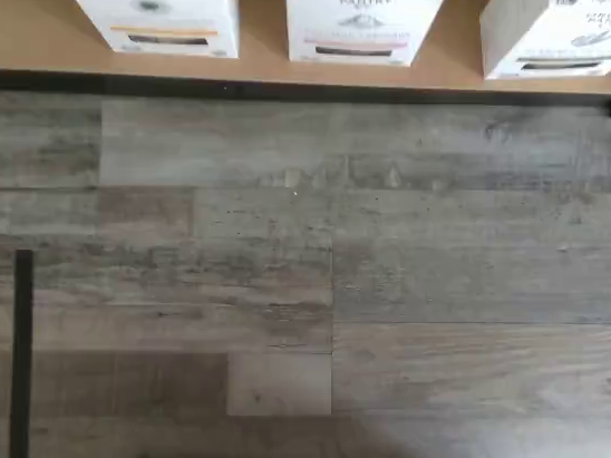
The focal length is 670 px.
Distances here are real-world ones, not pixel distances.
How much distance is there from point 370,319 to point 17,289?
366 millimetres

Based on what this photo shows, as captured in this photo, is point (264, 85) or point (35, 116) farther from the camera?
point (35, 116)

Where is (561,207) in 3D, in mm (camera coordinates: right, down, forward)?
(277, -23, 722)

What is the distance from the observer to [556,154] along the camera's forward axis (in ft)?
2.39

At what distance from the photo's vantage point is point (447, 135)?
0.73 meters

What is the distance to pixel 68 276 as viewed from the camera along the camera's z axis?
27.82 inches

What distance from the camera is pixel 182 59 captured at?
25.96 inches

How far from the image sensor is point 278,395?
0.70m

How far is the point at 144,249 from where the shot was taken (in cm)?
71.1

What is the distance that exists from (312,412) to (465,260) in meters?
0.23

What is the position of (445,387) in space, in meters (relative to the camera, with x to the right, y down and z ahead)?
(0.146, 0.165, 0.699)

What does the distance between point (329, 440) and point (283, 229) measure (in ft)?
0.73

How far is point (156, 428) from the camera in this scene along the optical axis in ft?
2.27

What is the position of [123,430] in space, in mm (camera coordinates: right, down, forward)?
(-184, 204, 690)

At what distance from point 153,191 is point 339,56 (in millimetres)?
243

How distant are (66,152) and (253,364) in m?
0.30

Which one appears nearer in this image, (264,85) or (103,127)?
(264,85)

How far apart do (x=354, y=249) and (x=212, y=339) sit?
0.576 feet

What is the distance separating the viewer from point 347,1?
0.51 metres

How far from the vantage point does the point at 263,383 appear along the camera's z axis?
697 millimetres
